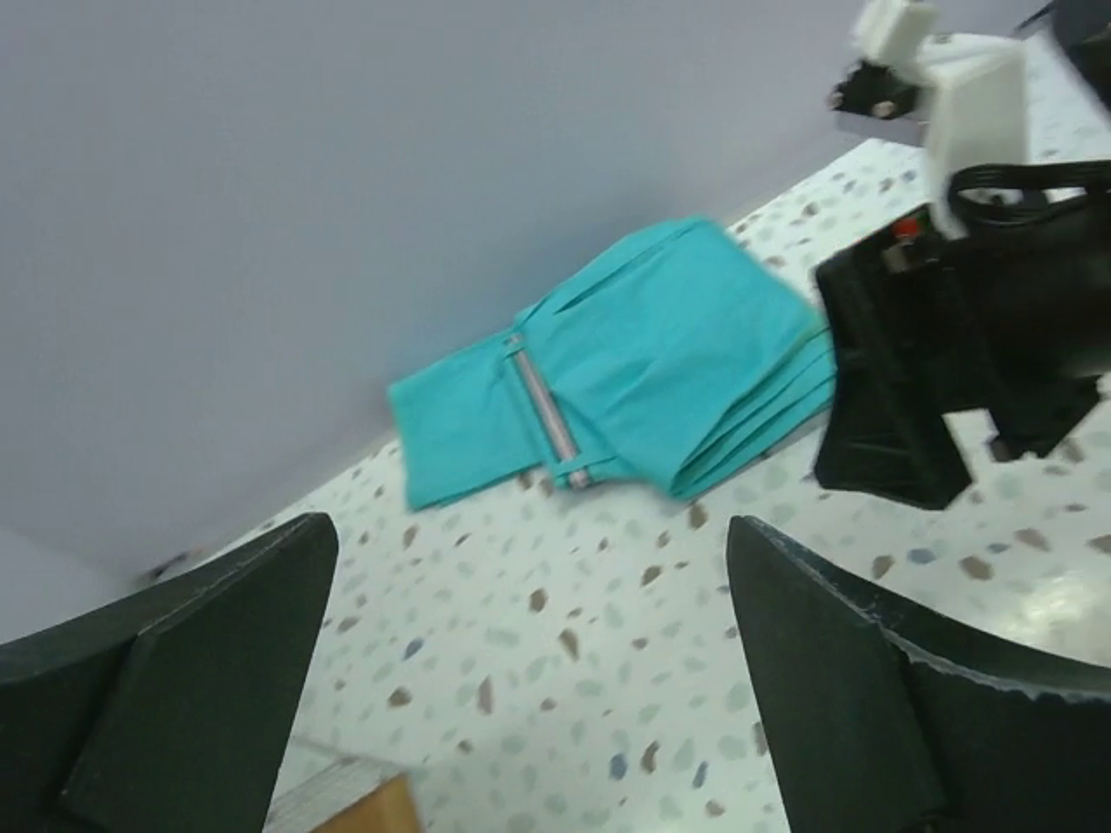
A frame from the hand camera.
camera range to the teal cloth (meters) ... 0.549
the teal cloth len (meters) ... 0.350
